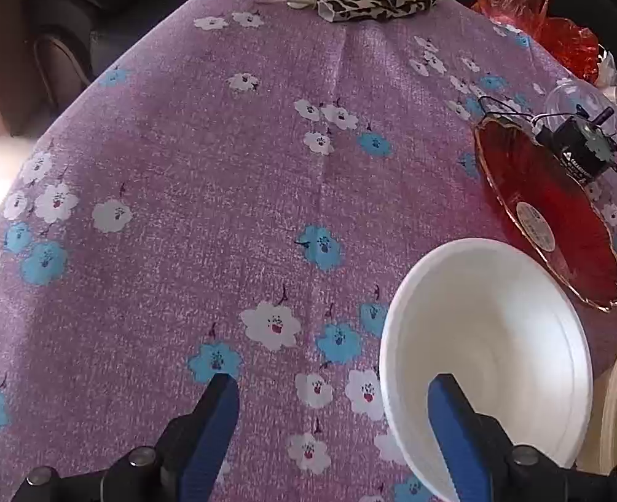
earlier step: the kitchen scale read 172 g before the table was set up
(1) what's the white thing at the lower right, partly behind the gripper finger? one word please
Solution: bowl
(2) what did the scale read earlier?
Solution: it read 172 g.
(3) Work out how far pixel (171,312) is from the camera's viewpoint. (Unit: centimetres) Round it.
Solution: 16
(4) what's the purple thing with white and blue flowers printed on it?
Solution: it's a tablecloth covering the table.
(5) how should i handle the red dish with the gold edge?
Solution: grip it gently by the rim and keep it level, since it could be breakable.
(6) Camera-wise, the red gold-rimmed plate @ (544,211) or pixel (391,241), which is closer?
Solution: pixel (391,241)
